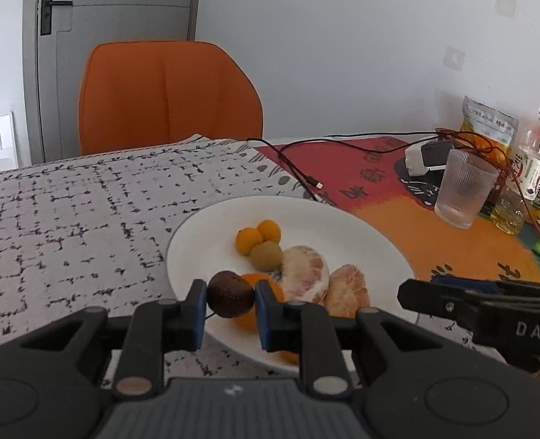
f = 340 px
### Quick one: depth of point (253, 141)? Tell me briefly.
Depth: 60.3 centimeters.

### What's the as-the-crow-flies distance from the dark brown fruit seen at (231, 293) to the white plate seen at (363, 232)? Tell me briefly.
Estimated: 21.7 centimeters.

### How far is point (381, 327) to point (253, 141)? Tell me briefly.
Somewhere around 54.8 centimeters.

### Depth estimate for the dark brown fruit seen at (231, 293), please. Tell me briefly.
13.7 centimeters.

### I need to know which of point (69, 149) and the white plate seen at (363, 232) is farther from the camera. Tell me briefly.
Probably point (69, 149).

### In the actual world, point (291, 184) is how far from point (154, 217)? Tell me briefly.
Around 18.7 centimeters.

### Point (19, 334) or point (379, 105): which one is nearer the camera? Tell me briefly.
Going with point (19, 334).

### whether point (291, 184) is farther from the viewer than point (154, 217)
Yep

